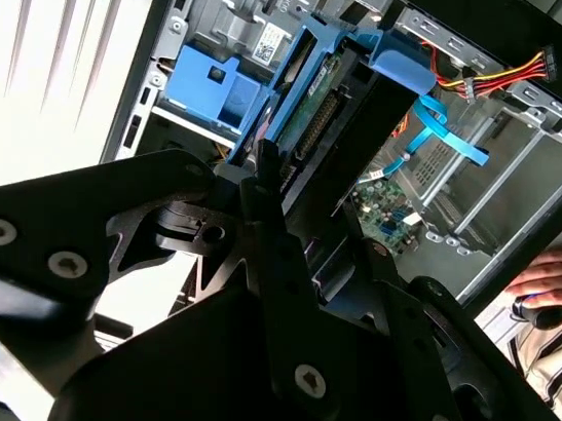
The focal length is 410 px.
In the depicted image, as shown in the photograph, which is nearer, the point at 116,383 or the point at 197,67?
the point at 116,383

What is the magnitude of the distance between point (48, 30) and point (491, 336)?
2.381ft

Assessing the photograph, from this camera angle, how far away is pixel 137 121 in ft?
0.95

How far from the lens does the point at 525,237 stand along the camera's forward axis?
1.140 feet

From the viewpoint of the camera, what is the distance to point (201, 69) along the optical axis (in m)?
0.27

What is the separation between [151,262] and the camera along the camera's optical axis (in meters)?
0.10

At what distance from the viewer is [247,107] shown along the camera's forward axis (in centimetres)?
28.6

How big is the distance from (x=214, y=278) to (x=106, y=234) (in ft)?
0.13

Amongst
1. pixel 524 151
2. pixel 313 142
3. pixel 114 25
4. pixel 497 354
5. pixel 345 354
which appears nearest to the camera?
pixel 345 354

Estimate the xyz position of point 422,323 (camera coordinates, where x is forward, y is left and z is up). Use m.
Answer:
(0.094, -0.033, -0.026)

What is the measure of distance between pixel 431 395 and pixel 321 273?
67 mm

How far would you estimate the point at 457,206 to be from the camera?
0.47 meters

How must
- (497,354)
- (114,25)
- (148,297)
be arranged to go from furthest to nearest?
1. (114,25)
2. (148,297)
3. (497,354)

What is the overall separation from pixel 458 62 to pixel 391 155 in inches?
6.39

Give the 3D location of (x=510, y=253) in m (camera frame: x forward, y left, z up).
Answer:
(0.355, -0.199, -0.037)

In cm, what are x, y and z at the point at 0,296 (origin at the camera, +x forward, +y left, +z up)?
(6.2, 4.4, -1.3)

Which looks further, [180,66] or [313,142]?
[180,66]

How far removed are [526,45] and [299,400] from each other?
0.29m

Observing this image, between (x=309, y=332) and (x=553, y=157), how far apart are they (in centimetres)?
38.1

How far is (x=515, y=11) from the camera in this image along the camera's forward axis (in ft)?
0.84

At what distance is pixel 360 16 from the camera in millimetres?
281

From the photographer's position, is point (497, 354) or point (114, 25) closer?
point (497, 354)

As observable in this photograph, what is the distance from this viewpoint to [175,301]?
1.275 ft
